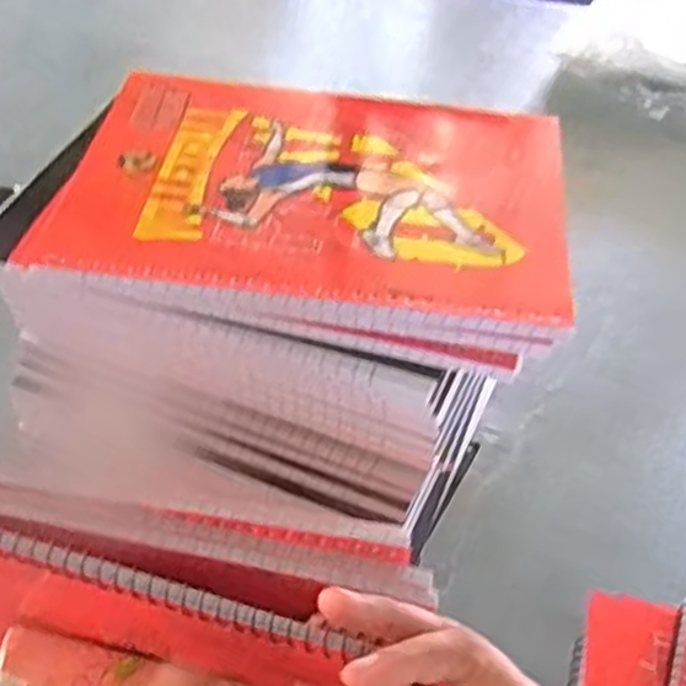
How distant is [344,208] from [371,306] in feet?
0.19

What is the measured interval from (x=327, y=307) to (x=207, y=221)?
0.07m

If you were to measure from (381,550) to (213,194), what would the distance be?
0.519ft

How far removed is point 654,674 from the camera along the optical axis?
0.40 metres

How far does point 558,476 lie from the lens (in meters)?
0.60

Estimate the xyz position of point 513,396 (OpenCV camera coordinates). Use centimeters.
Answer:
(12.2, 4.2, 64.5)

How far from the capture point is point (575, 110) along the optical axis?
1.03 meters

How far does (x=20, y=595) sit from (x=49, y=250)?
0.15m

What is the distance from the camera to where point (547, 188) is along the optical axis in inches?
15.08

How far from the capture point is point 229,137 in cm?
39.6

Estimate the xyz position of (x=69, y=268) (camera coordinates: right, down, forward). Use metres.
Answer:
(-0.101, -0.026, 0.325)

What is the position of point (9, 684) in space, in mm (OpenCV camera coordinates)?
(-138, 141, 335)

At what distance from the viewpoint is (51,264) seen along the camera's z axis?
1.069 feet

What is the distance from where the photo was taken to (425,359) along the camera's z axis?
12.77 inches

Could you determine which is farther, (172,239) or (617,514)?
(617,514)

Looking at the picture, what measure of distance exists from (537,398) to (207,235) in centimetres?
37.0

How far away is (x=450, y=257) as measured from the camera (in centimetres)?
34.3

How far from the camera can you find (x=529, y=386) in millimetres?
652

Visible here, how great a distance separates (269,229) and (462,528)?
0.28m
